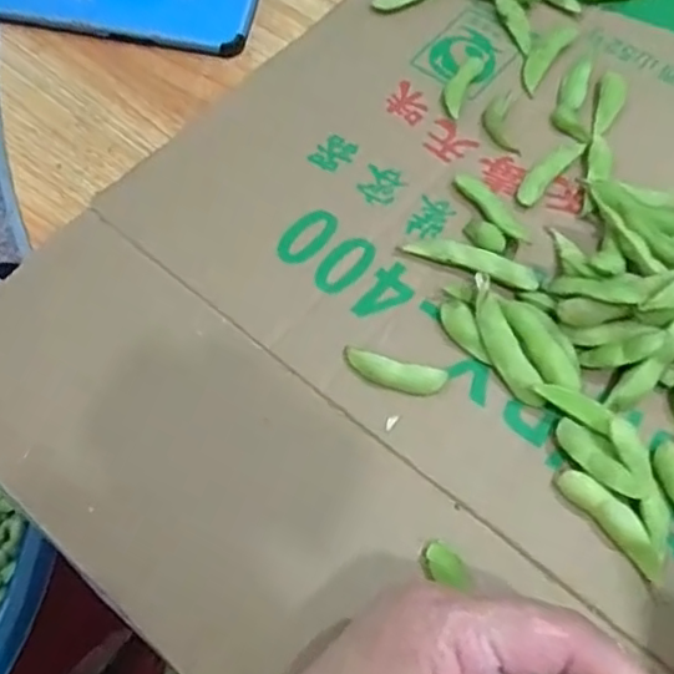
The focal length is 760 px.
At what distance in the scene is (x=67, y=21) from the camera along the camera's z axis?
0.43 m

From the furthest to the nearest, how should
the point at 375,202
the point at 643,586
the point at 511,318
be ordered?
1. the point at 375,202
2. the point at 511,318
3. the point at 643,586

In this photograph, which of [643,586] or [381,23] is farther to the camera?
[381,23]

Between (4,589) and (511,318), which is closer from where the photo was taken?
(511,318)

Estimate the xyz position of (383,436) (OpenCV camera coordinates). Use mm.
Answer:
(19, 41, 317)

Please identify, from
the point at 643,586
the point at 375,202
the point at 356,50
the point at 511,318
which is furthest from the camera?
the point at 356,50

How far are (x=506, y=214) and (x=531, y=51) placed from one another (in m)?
0.11

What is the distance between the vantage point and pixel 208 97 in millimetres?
403

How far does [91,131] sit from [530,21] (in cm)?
24.5

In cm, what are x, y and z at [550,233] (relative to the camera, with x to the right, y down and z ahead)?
(10.0, -4.9, 36.0)

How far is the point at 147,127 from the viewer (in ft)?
1.30

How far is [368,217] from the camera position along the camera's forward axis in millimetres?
368

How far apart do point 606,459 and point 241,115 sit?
0.24 metres

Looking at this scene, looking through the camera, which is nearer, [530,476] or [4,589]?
[530,476]

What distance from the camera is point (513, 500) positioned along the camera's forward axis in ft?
1.01

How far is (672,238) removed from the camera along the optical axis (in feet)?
1.15

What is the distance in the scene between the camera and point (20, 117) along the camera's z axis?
1.300ft

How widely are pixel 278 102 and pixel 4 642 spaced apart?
0.33m

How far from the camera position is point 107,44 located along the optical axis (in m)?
0.43

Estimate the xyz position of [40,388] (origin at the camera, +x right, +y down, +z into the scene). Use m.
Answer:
(-0.129, 0.022, 0.326)

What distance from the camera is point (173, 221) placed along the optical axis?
363 millimetres

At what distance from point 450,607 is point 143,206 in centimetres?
23.8

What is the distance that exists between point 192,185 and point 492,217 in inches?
5.82
